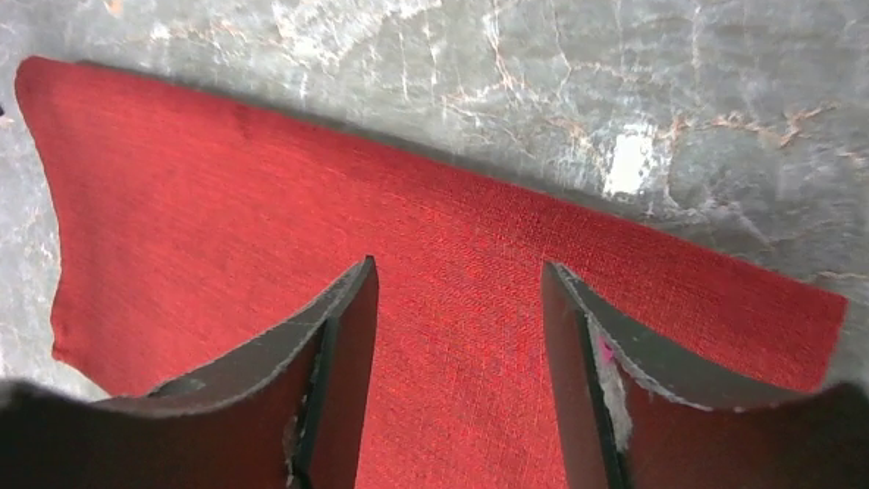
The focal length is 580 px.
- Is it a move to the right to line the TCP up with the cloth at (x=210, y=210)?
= no
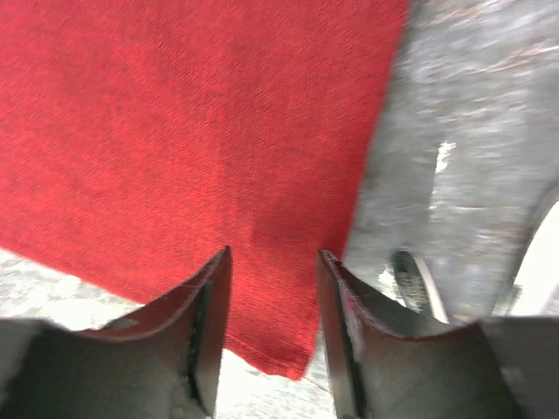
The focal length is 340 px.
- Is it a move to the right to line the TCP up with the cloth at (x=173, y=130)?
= no
